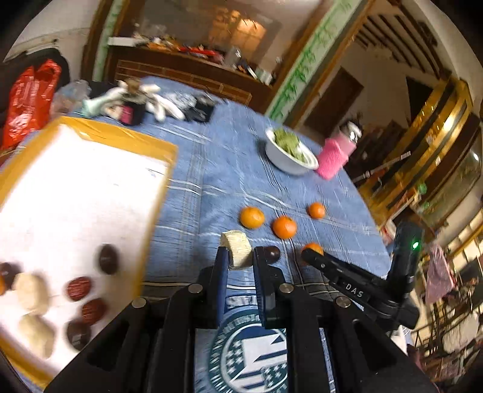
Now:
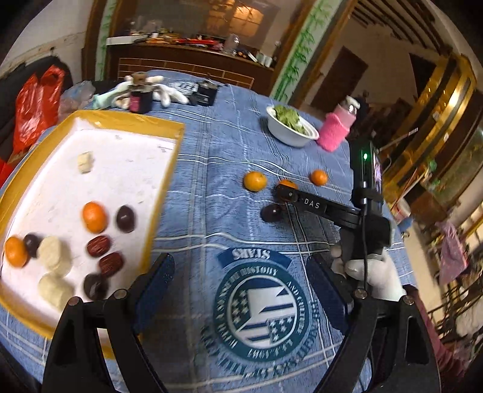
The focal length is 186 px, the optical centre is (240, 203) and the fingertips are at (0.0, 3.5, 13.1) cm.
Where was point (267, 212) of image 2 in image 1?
[264, 255]
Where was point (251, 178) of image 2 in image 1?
[249, 215]
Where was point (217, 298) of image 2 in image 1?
[211, 351]
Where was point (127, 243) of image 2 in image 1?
[111, 287]
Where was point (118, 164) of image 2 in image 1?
[102, 186]
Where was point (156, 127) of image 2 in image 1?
[147, 146]
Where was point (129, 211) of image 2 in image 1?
[112, 252]
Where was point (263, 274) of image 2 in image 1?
[259, 322]
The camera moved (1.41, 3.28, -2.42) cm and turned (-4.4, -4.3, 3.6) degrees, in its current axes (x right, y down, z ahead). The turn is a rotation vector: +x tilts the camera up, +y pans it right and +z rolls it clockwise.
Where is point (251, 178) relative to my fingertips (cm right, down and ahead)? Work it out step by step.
Same point in image 1: (249, 215)
Lens distortion: small
With the camera's turn undone = (249, 215) rotated by (4.4, 4.3, -3.6) degrees = (263, 200)
Shift in y = 200 - 178 = 22 px
Pixels from centre = 200 - 203 = -3 px
Depth = (focal length × move down - pixels from centre × move ahead) / shift = (186 × 3.28 - (-3) × (-2.42)) / 22 = (610.08 - 7.26) / 22 = 602.82 / 22 = 27.4 cm
Right of the camera = (x - centre x) × depth / focal length = (251 - 240) × 27.4 / 186 = 1.6 cm
Down from the camera = (y - centre y) × depth / focal length = (178 - 203) × 27.4 / 186 = -3.7 cm
Offset = (right, down, depth) - fingertips = (1.6, -3.7, 27.4) - (0.0, 3.5, 13.1) = (1.6, -7.2, 14.3) cm
Between the fingers? no
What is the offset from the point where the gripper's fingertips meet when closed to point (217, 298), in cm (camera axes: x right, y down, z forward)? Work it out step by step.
Same point in image 1: (211, 351)
Lens distortion: too large to triangulate
Depth by eye ≈ 16.4 cm
Right of the camera ≈ -2.3 cm
Down from the camera ≈ 9.3 cm
Offset = (right, down, depth) - fingertips = (-2.3, 9.3, 16.4) - (0.0, 3.5, 13.1) = (-2.3, 5.8, 3.3) cm
Between the fingers? no
